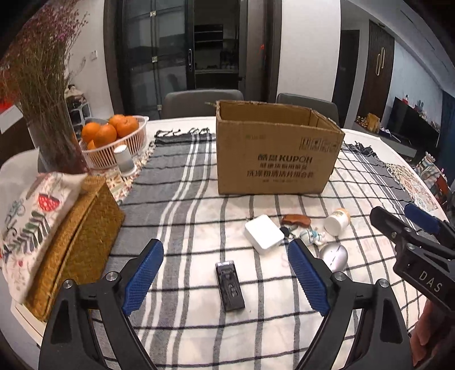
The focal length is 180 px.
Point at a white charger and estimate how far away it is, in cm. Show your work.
Location: (263, 233)
Edge pixels: (250, 242), (275, 224)
Apparent span = √((275 - 250)² + (242 - 224)²) = 31 px
Physical span ≈ 4.8 cm
Distance from the camera = focal length · physical span / apparent span = 180 · 4.8 / 31 = 27.9 cm
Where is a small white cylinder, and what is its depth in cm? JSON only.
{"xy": [122, 154], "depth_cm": 36.2}
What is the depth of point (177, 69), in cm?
124.6
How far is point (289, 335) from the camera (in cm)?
16.0
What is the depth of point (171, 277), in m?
0.224
